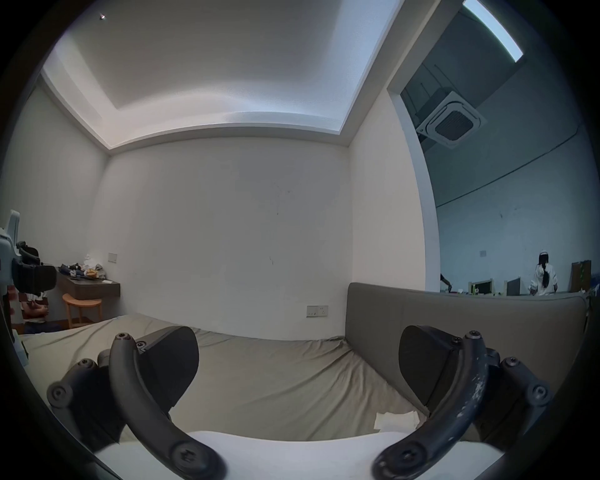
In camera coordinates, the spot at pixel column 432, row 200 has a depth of 0.72 m.
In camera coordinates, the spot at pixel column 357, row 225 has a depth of 1.41 m.
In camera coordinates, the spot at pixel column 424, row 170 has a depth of 0.74 m.
